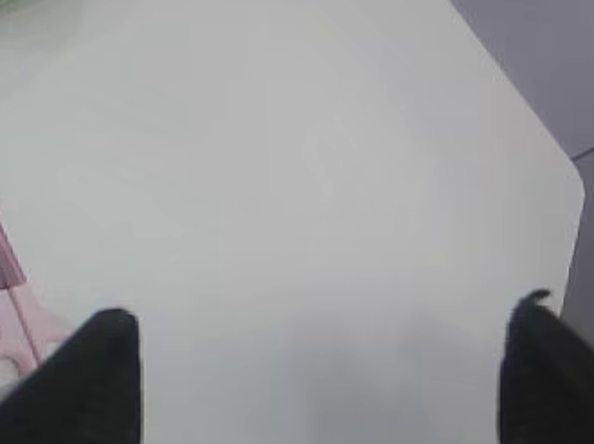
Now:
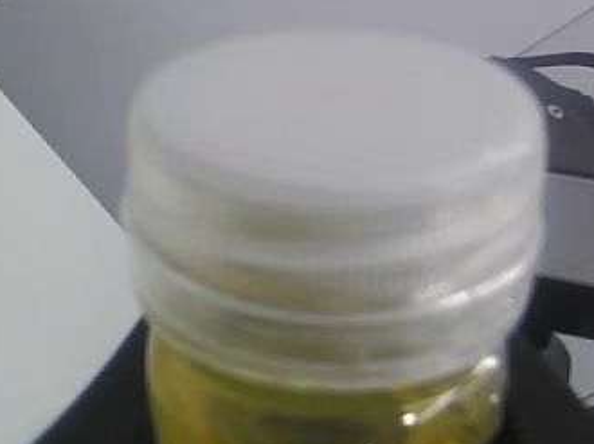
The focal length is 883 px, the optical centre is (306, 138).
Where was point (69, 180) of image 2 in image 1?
[487, 64]
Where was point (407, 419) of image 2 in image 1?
out of view
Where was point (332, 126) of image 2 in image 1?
out of view
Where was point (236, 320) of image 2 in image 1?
out of view
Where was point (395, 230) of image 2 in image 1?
out of view
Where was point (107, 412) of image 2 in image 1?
on the gripper
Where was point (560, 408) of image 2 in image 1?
on the gripper
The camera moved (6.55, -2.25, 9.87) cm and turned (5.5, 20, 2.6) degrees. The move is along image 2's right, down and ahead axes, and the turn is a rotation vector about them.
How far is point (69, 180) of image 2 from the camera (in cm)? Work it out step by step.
In image 1: (487, 64)
Lens distortion: small
With the camera's turn undone = (487, 64) rotated by (-5.5, -20, -2.6) degrees = (174, 149)
Parallax in x = 174 - 69 = 105 px
Pixels from centre = 174 - 306 = -132 px
Depth = (focal length * move right - pixels from centre * move ahead) / parallax = (883 * 6.55 - (-132) * 9.87) / 105 = (5783.65 - (-1302.84)) / 105 = 7086.49 / 105 = 67.5 cm
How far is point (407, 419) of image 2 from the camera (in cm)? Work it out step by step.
In image 1: out of view, so can't triangulate
Depth ~ 8.0 cm
